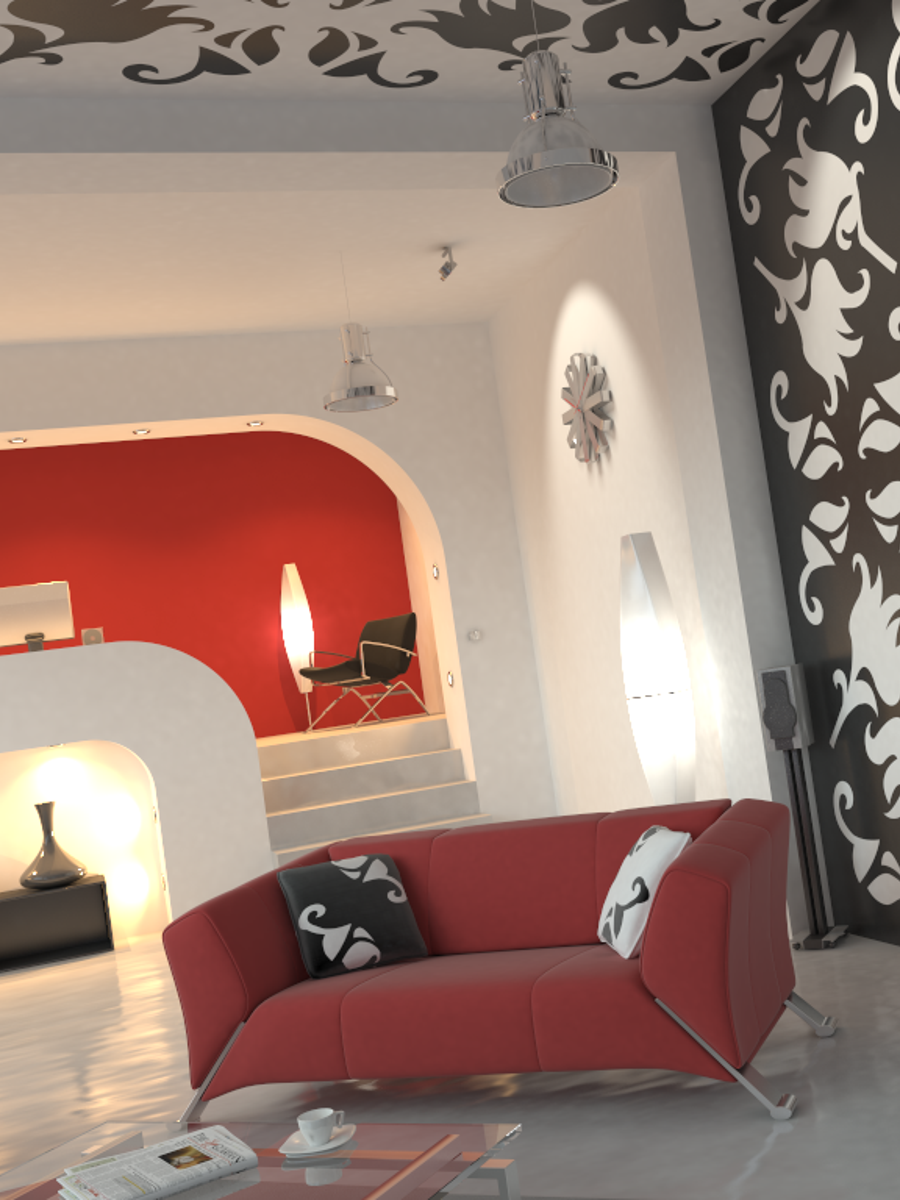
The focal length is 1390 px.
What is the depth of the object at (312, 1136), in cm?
299.4
